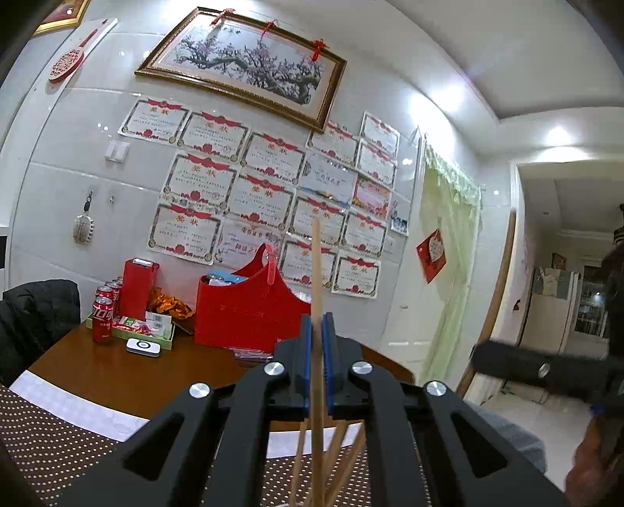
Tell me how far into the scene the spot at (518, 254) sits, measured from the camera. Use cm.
The distance between the lens and the spot at (518, 254) is 153.2cm.
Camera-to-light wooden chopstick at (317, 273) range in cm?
The range from the camera to the light wooden chopstick at (317, 273) is 15.5cm.
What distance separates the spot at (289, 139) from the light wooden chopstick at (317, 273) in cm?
The straight-line distance between the spot at (289, 139) and the light wooden chopstick at (317, 273) is 98.8cm.
